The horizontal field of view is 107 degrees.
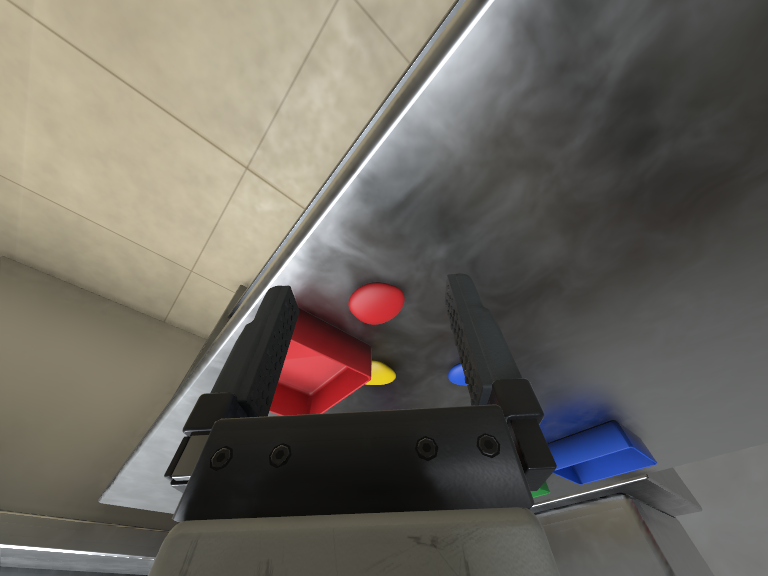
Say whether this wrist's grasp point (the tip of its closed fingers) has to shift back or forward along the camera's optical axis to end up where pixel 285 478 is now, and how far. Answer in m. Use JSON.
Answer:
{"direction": "back", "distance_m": 0.073}

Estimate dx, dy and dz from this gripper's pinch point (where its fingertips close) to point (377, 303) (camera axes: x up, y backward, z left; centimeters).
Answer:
(-1.3, -15.1, 0.0)

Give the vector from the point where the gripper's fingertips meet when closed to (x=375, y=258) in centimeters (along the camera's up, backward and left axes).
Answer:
(3.0, -13.5, 0.1)

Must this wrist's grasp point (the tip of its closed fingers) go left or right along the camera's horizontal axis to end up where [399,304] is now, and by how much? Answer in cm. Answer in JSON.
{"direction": "right", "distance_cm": 2.2}

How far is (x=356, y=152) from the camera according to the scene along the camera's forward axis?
21.4cm

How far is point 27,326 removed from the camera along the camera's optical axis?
1.15 metres

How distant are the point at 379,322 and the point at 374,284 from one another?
0.05 metres

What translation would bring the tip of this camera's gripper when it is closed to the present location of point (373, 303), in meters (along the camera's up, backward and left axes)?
(-0.013, -0.150, 0.004)

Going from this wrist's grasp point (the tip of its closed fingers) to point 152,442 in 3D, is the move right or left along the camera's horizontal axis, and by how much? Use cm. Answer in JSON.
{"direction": "left", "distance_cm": 40.7}

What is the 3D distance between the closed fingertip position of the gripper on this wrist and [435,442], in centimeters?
7.8

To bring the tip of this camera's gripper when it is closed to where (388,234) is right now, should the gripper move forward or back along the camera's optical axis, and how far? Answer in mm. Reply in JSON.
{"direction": "forward", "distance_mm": 119}

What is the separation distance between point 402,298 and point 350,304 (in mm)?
53

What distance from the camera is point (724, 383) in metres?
0.41

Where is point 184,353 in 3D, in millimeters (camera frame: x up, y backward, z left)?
(-342, -1477, 1042)

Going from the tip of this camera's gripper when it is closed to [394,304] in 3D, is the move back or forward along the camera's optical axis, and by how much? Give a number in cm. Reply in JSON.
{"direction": "forward", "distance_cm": 15.6}

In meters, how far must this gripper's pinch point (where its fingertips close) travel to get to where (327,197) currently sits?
0.13

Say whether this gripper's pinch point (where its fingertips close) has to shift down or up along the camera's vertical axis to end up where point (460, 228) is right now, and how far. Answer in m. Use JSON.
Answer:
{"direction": "up", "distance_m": 0.054}

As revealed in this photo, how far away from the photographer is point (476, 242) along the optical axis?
25.6 centimetres

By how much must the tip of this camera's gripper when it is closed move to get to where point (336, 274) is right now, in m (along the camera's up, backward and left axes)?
(0.016, -0.146, 0.040)
